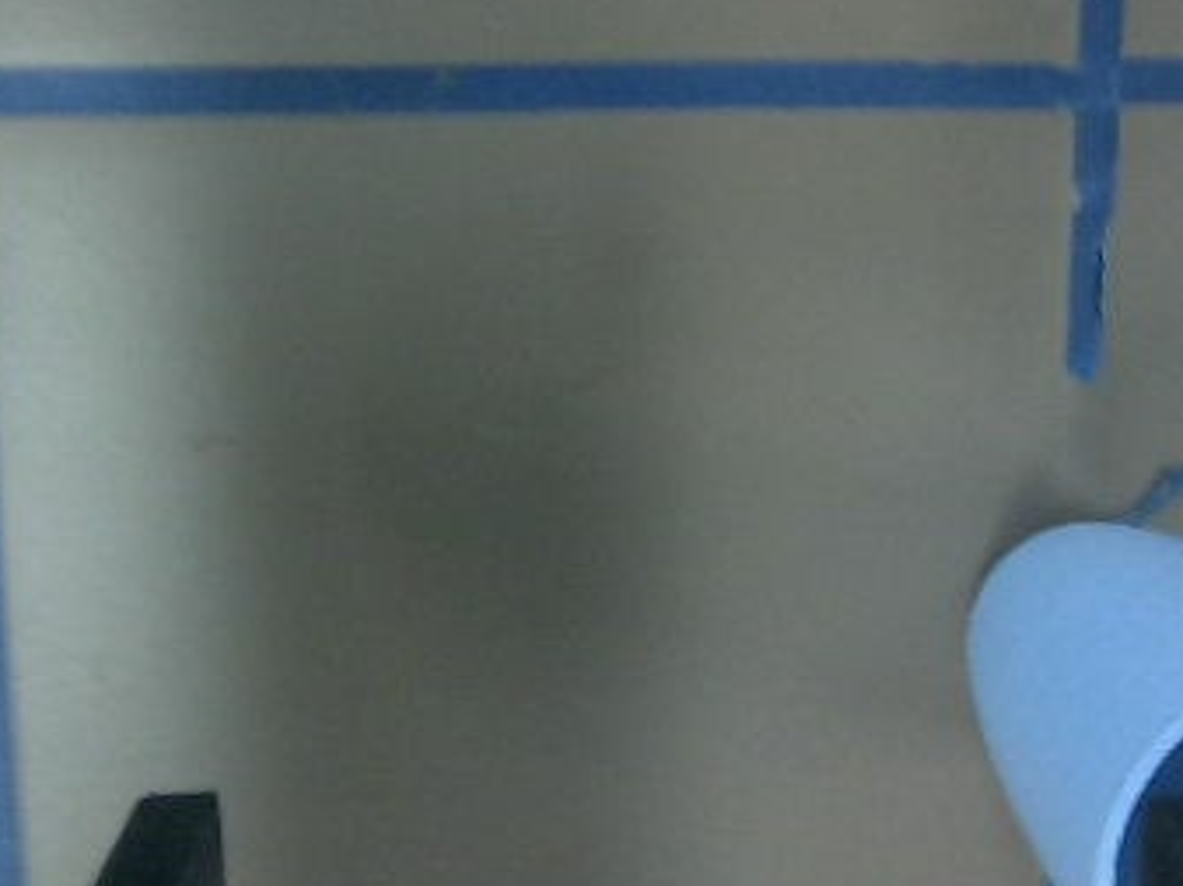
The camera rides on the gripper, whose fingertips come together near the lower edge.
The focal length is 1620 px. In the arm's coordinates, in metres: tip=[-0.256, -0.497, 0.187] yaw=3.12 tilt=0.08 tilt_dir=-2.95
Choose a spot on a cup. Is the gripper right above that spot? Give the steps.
Cup: at (1146, 667)
Where the gripper would land: (539, 446)
Gap right in the image ≈ 0.098 m
Gap up in the image ≈ -0.025 m
Image right, in the arm's axes = (cos(yaw), sin(yaw)) = (cos(3.12), sin(3.12)) = (-1.000, 0.022)
Image up, in the arm's axes = (-sin(yaw), cos(yaw)) = (-0.022, -1.000)
Move = gap right · image right + gap up · image up = 0.098 · (-1.000, 0.022) + (-0.025) · (-0.022, -1.000) = (-0.097, 0.027) m
New position = tip + move = (-0.256, -0.497) + (-0.097, 0.027) = (-0.353, -0.470) m
Length of the move = √((-0.097)² + 0.027²) = 0.101 m
Lined up (within 0.02 m)? 0.101 ≥ 0.02, so no
